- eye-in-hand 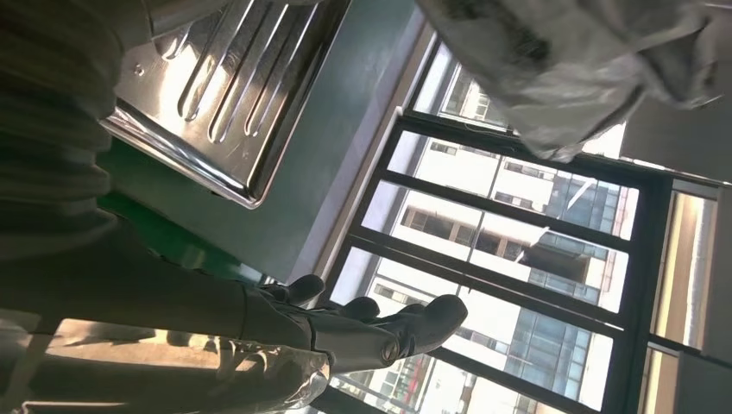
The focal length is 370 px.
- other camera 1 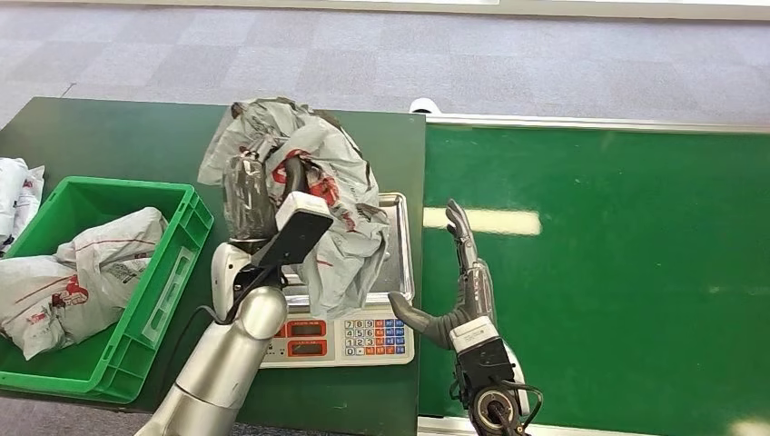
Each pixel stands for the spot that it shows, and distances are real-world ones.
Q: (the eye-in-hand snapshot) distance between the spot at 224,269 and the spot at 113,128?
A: 28.2 centimeters
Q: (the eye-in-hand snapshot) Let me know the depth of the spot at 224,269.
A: 48.1 centimeters
